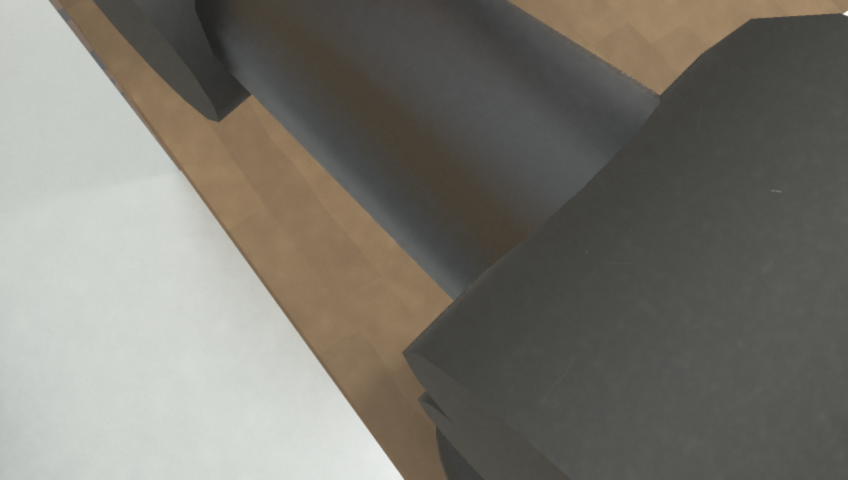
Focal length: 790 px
Tell me how far it is between the point at (150, 250) and the point at (178, 108). Measure in millimetres. No need to be exact. Number only.
701
whats closer to the camera the point at (178, 108) or the point at (793, 64)
point at (793, 64)
I want the one farther from the camera, the point at (292, 140) or the point at (150, 250).
point at (150, 250)
How much distance separates the camera from the point at (310, 125), in millimetres? No need to be exact. Number only.
239
From where the camera sits, does the point at (203, 99) lie nearer than the point at (267, 307)? (Y/N)
Y
